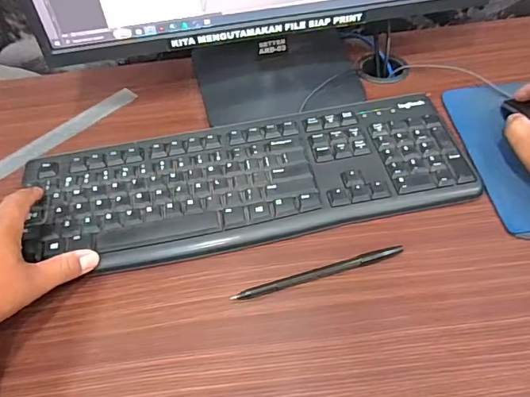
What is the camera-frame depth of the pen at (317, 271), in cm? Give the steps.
Edge pixels: (230, 298), (403, 248)
Real size across the view ≈ 15.2 cm
Apparent size = √((403 − 230)² + (298 − 248)²) = 180 px
Focal length ≈ 460 px
Distance = focal length × real size / apparent size = 460 × 15.2 / 180 = 38.8 cm
